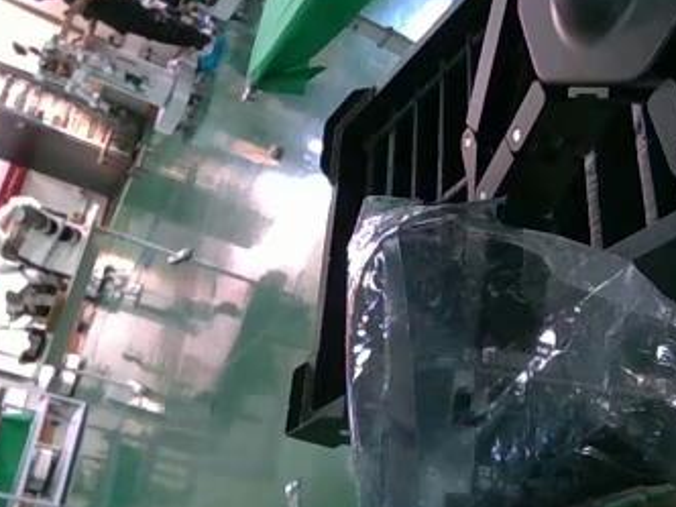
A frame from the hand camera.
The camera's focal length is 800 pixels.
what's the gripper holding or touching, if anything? I can't tell for sure, since the fingertips aren't clearly visible, but there's a clear plastic bag right by it.
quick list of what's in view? A clear plastic bag, a black slatted frame or crate, part of a dark gripper, something green at the top, a shiny floor, and cluttered benches or shelves in the background.
what is distance of the packaging at (522, 365) to the camera roughly 164 millimetres
Distance of the spot at pixel (113, 123) from camera < 4000 millimetres? no
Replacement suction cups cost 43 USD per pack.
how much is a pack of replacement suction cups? A pack costs 43 USD.
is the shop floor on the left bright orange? No, the floor is a shiny green.
Which is closer: the spot at pixel (505, 473), the spot at pixel (3, 123)? the spot at pixel (505, 473)
Estimate the distance that separates the packaging at (522, 365) and the spot at pixel (113, 123). roughly 7411 millimetres
